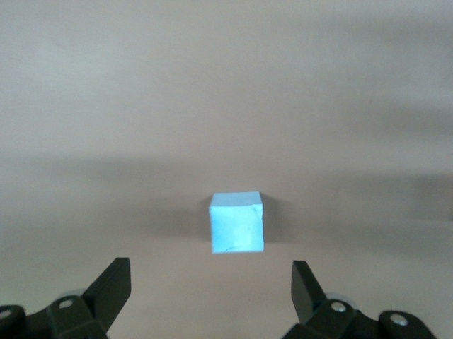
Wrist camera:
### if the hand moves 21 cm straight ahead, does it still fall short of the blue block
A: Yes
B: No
B

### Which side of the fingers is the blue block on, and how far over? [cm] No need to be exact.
2 cm to the right

